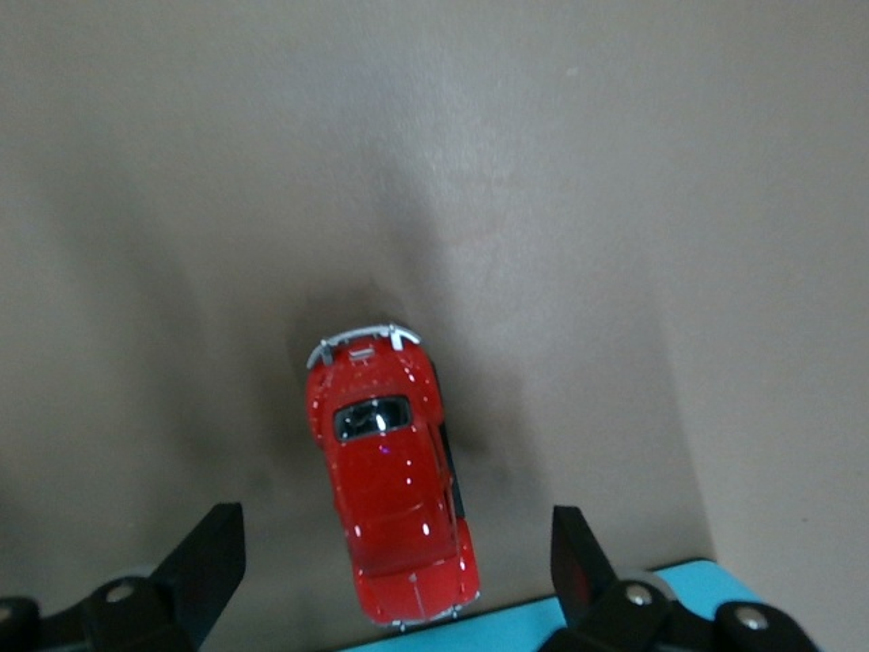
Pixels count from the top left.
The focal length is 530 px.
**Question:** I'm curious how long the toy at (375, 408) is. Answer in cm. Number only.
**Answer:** 10.1

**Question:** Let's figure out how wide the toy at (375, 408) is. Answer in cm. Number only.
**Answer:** 3.8

